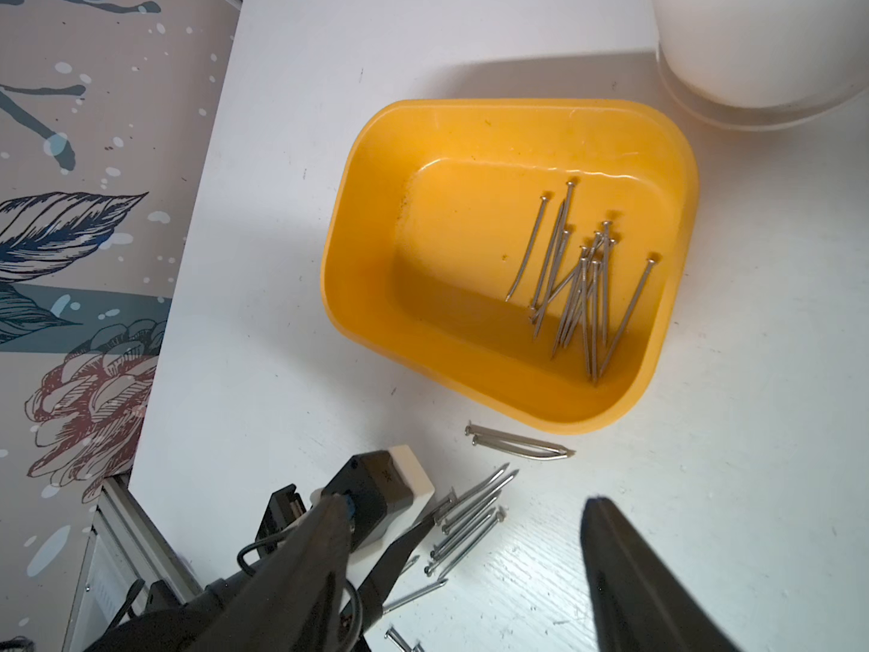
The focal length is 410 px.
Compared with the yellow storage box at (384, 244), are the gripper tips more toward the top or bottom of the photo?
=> Bottom.
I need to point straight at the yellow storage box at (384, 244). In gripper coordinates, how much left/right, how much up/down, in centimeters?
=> 7.0 centimeters to the left, 3.8 centimeters down.
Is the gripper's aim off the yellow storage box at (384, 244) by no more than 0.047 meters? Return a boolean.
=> False
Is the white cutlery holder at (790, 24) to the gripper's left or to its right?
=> Right.
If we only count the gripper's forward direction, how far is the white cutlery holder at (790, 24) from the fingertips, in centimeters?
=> Around 11.6 centimeters.
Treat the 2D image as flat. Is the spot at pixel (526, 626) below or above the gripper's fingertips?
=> Below.
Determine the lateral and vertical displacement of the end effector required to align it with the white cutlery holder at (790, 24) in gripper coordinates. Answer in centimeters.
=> 12.2 centimeters to the right, 10.2 centimeters up.
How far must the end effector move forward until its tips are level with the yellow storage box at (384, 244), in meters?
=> Around 0.267 meters.
